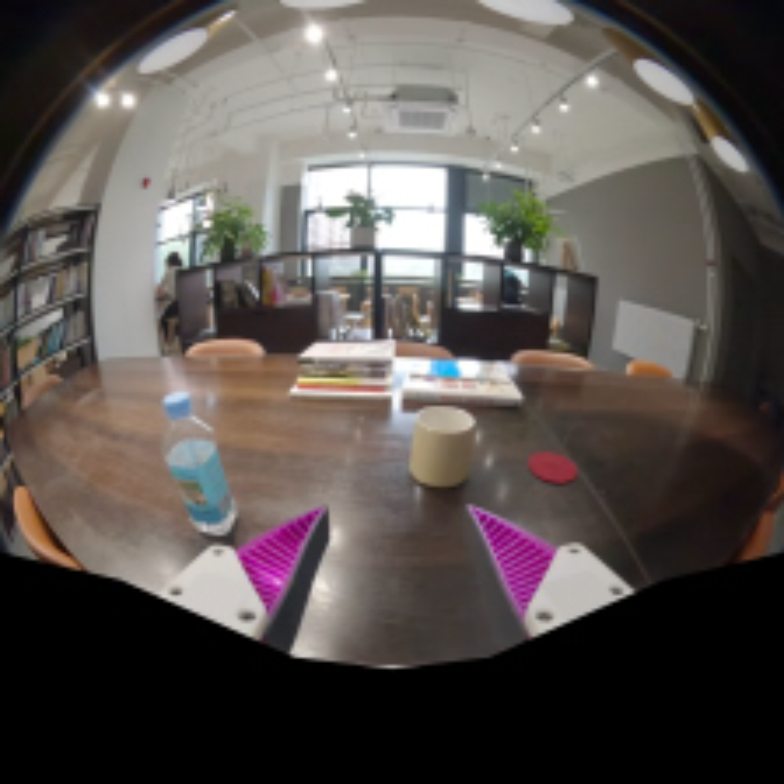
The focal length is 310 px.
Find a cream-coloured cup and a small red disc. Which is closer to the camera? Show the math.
Cream-coloured cup: pixel (442, 446), depth ≈ 38.5 cm
Small red disc: pixel (558, 467), depth ≈ 44.1 cm
Compare the depths: 38.5 < 44.1
Closer to the camera: cream-coloured cup
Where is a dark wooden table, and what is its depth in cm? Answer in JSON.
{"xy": [351, 474], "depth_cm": 43.6}
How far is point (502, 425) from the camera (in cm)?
58.8
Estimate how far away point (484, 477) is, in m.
0.429
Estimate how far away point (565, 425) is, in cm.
58.6
